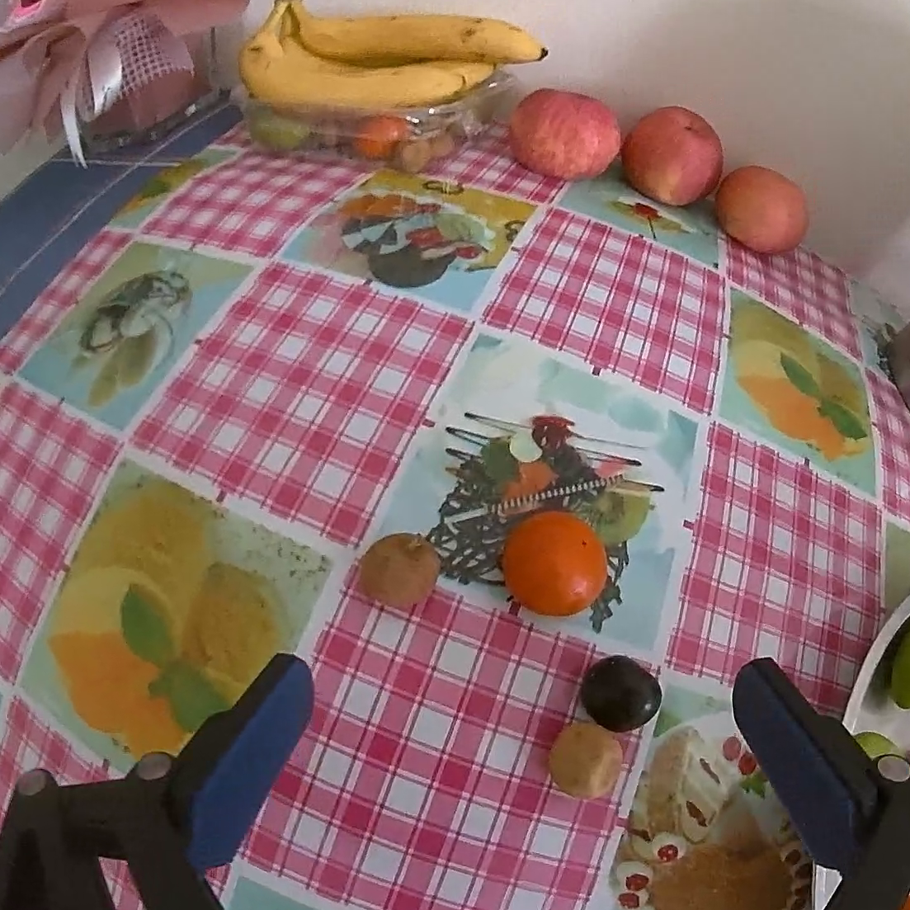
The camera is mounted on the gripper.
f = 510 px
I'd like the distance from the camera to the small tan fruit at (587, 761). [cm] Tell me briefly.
Estimated at 14.5 centimetres.
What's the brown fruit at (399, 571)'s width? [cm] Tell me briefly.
Roughly 2.6 centimetres.
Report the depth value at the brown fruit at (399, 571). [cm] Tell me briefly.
Looks like 15.8 centimetres.
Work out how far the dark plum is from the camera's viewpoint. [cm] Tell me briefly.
The camera is 15.5 centimetres from the dark plum.
